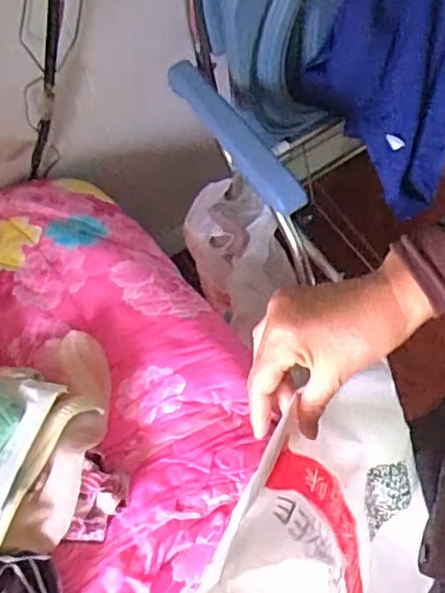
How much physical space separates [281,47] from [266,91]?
8.0 centimetres

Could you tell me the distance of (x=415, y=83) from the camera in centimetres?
108.0

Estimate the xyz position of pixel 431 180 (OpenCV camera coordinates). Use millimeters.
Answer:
(398, -216, 1196)

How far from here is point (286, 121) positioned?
1137mm

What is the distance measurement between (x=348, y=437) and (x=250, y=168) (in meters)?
0.546

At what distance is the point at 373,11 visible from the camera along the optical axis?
99.6 centimetres

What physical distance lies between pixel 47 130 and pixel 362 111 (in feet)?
1.690

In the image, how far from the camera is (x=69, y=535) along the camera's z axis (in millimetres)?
760

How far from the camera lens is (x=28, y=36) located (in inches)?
36.00

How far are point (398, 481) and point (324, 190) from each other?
3.458 ft

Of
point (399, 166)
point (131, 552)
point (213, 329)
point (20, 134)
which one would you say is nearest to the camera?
point (131, 552)

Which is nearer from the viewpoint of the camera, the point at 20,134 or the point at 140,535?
the point at 140,535

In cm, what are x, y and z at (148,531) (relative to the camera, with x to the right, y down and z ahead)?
(-8.8, 28.7, 76.5)

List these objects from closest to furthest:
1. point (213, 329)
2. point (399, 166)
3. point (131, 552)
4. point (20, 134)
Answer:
1. point (131, 552)
2. point (213, 329)
3. point (20, 134)
4. point (399, 166)

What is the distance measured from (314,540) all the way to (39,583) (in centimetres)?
46.2

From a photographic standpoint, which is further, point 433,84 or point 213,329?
point 433,84

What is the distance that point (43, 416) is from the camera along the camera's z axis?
2.541ft

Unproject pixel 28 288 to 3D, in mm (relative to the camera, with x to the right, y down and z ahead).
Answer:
(-270, -7, 951)

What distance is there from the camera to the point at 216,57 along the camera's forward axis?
1034mm

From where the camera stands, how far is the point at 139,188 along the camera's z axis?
4.202 ft

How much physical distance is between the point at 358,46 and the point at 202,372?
1.899 ft

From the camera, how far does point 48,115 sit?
3.339 feet

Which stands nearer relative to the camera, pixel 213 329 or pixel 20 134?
pixel 213 329
